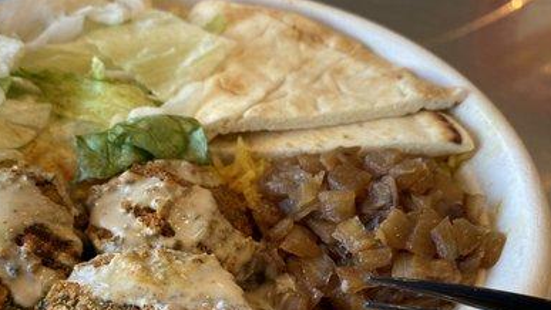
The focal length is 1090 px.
Need depth of the pita bread at x=295, y=77 from the camera. 29.8 centimeters.
